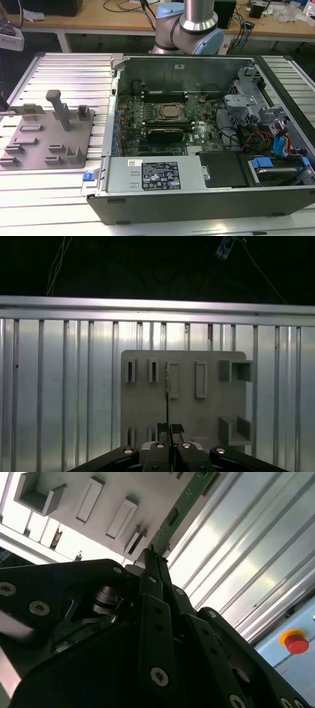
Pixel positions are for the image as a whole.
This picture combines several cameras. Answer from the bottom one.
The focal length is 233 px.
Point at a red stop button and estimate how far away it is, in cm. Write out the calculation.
Location: (296, 643)
Edge pixels: (289, 630), (298, 653)
Size in the image = √((298 - 289)² + (653 - 630)²) = 25 px
Physical size ≈ 3.5 cm
Distance = focal length · physical size / size in the image = 233 · 3.5 / 25 = 32.6 cm
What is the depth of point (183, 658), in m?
0.09
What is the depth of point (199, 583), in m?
0.35
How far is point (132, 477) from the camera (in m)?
0.28
